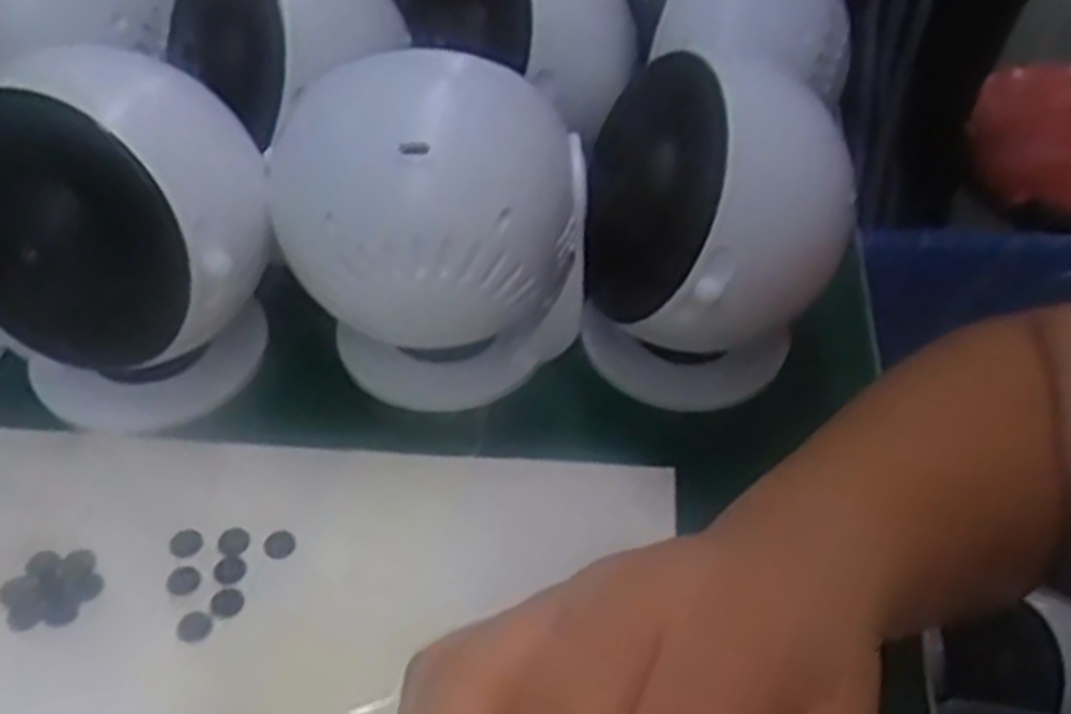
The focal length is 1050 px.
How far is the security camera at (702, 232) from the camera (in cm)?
38.3
